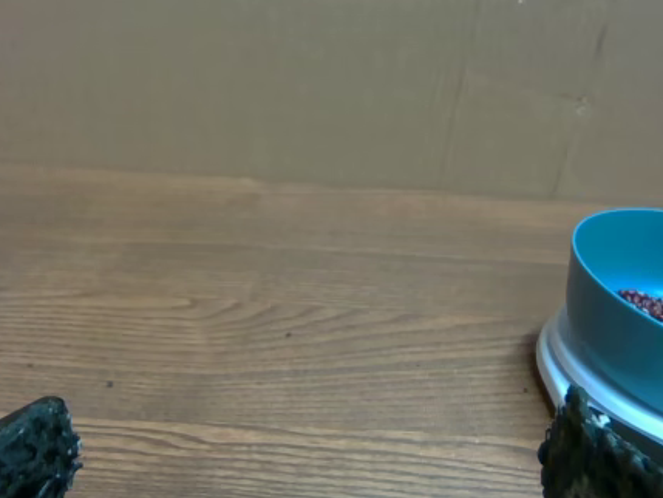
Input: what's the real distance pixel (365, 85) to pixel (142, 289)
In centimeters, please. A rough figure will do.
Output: 34
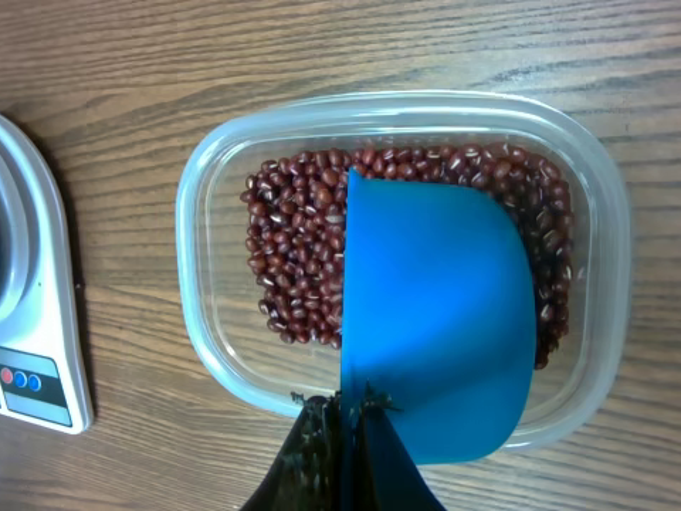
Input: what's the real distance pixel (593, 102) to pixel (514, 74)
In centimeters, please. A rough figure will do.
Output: 3
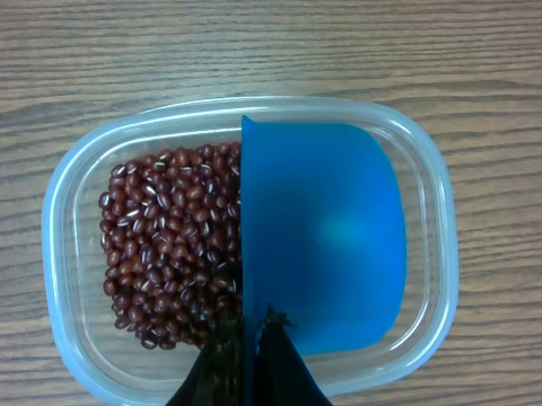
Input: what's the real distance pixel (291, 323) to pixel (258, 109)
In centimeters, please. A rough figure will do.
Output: 8
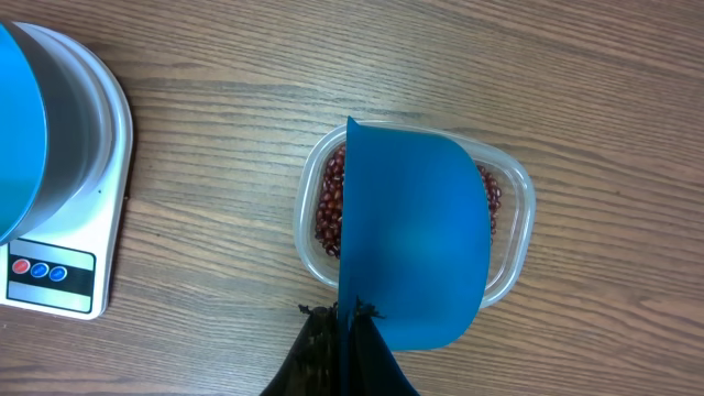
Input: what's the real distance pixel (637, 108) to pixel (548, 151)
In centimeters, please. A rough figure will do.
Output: 9
